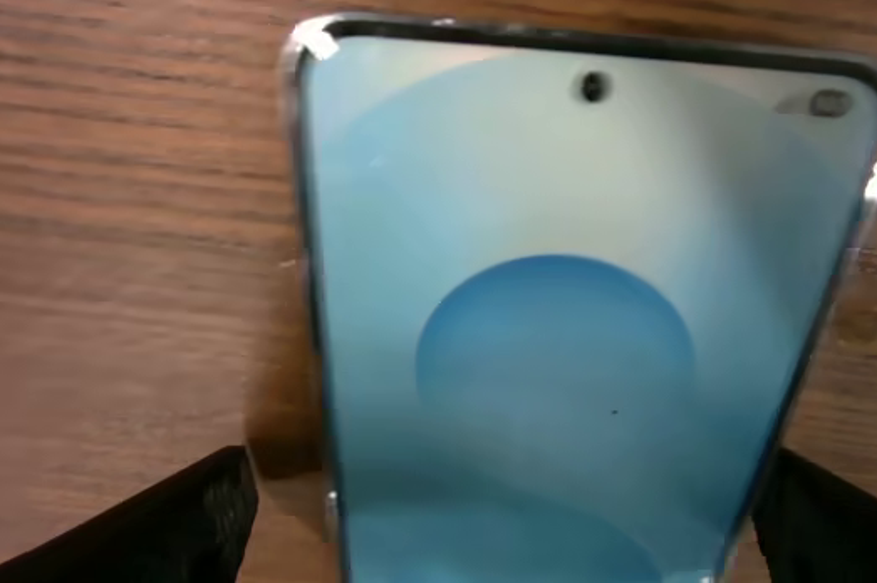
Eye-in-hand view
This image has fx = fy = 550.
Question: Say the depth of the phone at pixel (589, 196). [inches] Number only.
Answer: 2.6

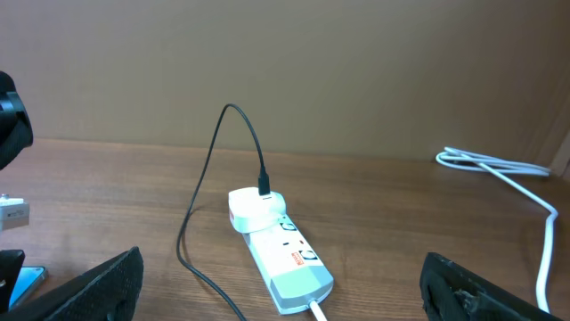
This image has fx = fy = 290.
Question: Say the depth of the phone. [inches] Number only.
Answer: 11.8

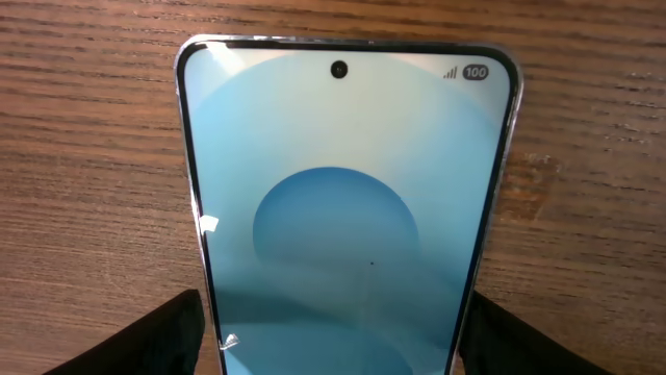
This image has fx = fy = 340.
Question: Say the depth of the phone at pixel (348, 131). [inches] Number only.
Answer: 2.8

